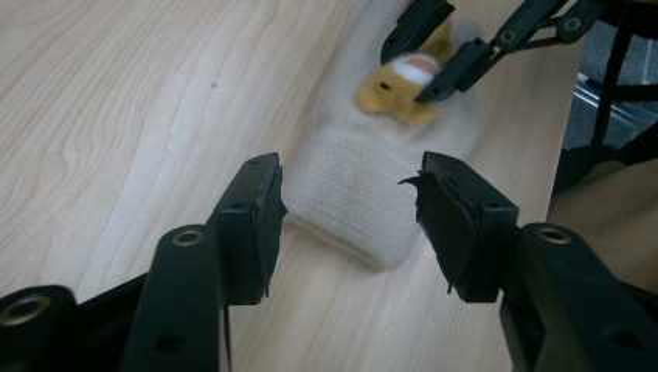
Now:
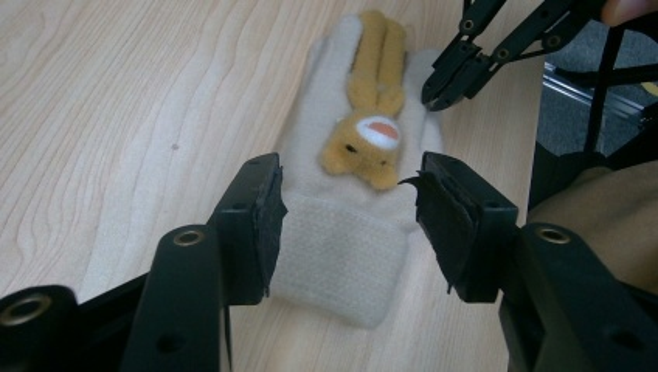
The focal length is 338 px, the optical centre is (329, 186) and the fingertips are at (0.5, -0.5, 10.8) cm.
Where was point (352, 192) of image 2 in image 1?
[385, 132]
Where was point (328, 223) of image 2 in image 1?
[360, 159]
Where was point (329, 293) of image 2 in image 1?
[355, 226]
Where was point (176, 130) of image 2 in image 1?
[216, 70]
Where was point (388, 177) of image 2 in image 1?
[422, 117]
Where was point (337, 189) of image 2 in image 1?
[371, 128]
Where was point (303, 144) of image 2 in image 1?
[342, 83]
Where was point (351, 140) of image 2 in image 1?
[386, 77]
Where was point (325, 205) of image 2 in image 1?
[358, 142]
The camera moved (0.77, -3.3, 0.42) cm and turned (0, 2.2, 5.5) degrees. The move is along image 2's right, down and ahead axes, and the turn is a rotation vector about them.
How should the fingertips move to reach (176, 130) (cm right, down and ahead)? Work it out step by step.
Match in image 1: (216, 70)
Lens distortion: small
Without the rotation = (216, 70) rotated by (0, -2.2, -5.5) degrees = (191, 80)
Shift in y = 80 - 130 = -50 px
Pixels from centre = 80 - 186 = -106 px
Depth = (focal length * move down - pixels from centre * move ahead) / shift = (338 * (-3.3) - (-106) * 0.42) / (-50) = (-1115.4 - (-44.52)) / (-50) = -1070.88 / (-50) = 21.4 cm
Right of the camera = (x - centre x) * depth / focal length = (176 - 329) * 21.4 / 338 = -9.7 cm
Down from the camera = (y - centre y) * depth / focal length = (130 - 186) * 21.4 / 338 = -3.5 cm
From the fingertips = (right, down, depth) - fingertips = (-9.7, -3.5, 21.4) - (0.5, -0.5, 10.8) = (-10.2, -3.0, 10.6) cm
Between the fingers? no
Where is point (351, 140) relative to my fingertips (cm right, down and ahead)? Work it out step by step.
Match in image 1: (386, 77)
Lens distortion: small
Without the rotation = (386, 77) rotated by (0, -2.2, -5.5) degrees = (362, 73)
Shift in y = 73 - 140 = -67 px
Pixels from centre = 73 - 186 = -113 px
Depth = (focal length * move down - pixels from centre * move ahead) / shift = (338 * (-3.3) - (-113) * 0.42) / (-67) = (-1115.4 - (-47.46)) / (-67) = -1067.94 / (-67) = 15.9 cm
Right of the camera = (x - centre x) * depth / focal length = (351 - 329) * 15.9 / 338 = 1.0 cm
Down from the camera = (y - centre y) * depth / focal length = (140 - 186) * 15.9 / 338 = -2.2 cm
From the fingertips = (right, down, depth) - fingertips = (1.0, -2.2, 15.9) - (0.5, -0.5, 10.8) = (0.5, -1.7, 5.1) cm
Between the fingers? no
